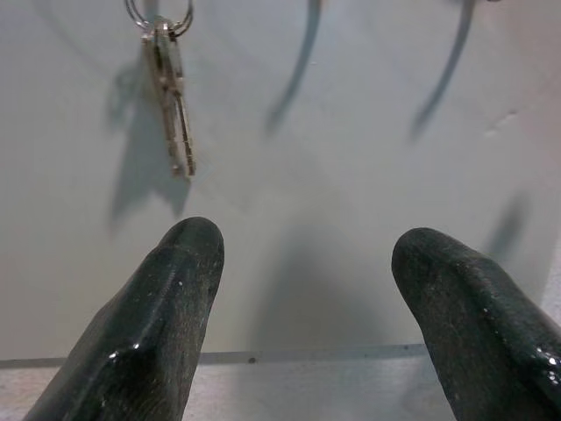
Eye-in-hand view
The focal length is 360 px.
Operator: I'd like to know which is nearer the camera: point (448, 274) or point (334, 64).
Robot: point (448, 274)
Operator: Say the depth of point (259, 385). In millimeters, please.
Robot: 195 millimeters
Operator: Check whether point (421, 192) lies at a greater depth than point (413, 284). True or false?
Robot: true
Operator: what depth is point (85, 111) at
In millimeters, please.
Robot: 144 millimeters
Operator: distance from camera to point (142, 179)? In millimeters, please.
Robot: 153 millimeters
